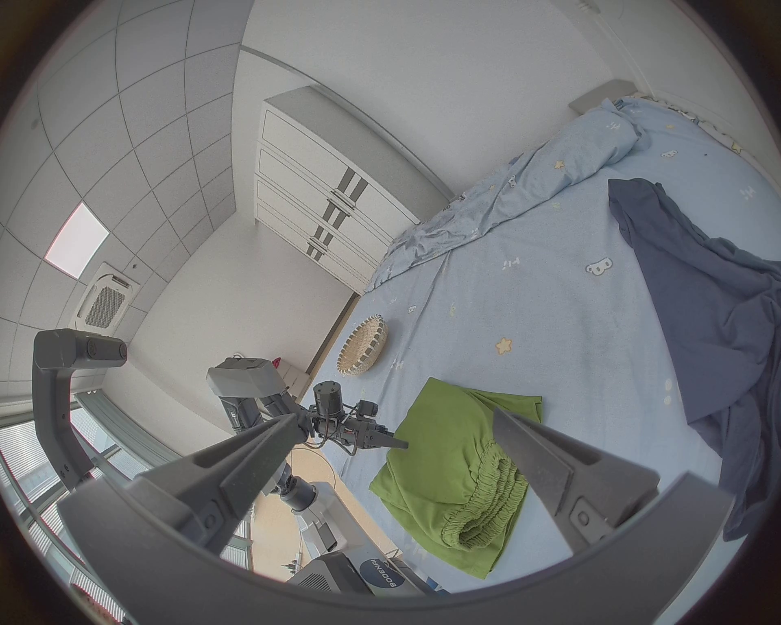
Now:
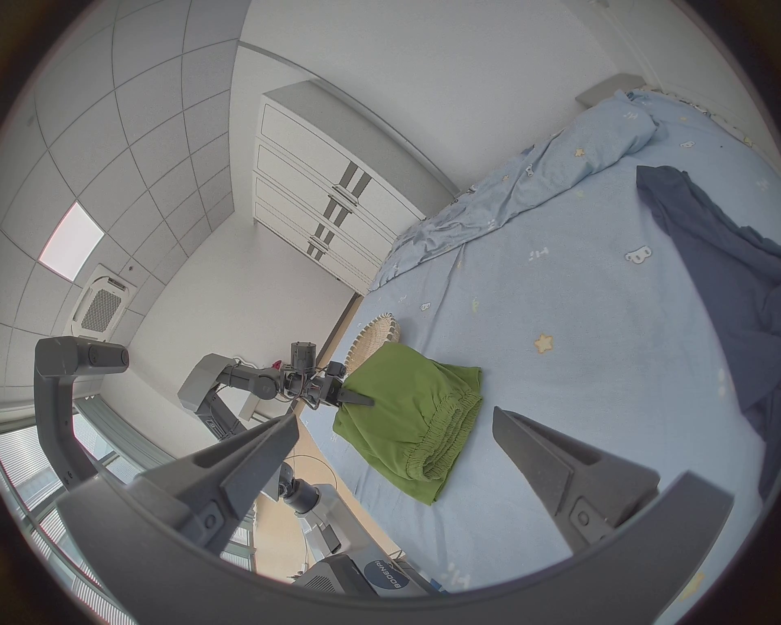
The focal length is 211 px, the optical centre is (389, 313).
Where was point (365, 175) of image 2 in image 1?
[362, 180]
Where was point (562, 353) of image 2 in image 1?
[518, 355]
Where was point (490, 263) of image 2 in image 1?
[469, 271]
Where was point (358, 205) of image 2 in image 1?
[355, 209]
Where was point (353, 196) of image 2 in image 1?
[351, 200]
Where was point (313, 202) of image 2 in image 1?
[312, 205]
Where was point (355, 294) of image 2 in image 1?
[354, 294]
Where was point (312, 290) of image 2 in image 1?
[311, 289]
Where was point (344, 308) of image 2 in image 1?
[344, 307]
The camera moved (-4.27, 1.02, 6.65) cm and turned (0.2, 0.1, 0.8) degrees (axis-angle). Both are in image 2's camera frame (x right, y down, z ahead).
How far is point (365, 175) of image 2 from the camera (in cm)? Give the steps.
Match in image 1: (362, 180)
Lens distortion: too large to triangulate
Estimated depth ≈ 128.1 cm
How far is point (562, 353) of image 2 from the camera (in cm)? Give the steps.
Match in image 1: (518, 355)
Lens distortion: too large to triangulate
Estimated depth ≈ 27.3 cm
